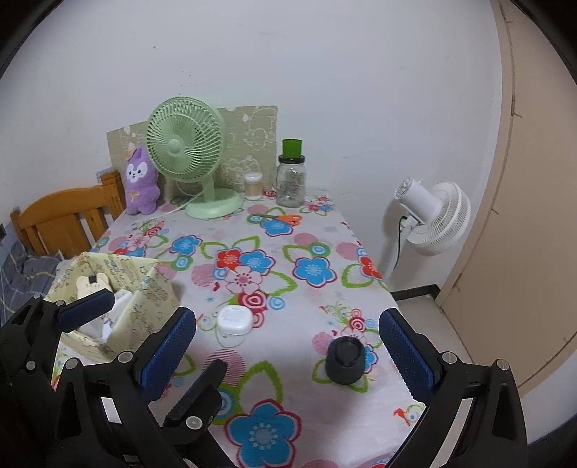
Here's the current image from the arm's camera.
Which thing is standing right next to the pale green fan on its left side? A purple toy with rabbit-like ears is next to the fan.
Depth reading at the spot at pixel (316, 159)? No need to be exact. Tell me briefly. Roughly 27 inches from the viewpoint.
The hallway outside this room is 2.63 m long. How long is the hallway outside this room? 2.63 m
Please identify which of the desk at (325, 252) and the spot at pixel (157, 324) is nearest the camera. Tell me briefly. Going with the spot at pixel (157, 324).
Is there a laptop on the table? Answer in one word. No
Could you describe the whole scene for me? A table with a colourful flowered covering stands against a pale wall, holding a green fan, a purple toy, a clear jar with a green lid, an open box and a few small items. A white fan is fixed at the table's right side, and a wooden chair stands to the left. Black robotic parts fill the lower corners of the view.
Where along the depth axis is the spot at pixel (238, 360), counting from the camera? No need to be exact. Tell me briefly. I'd estimate 10 inches.
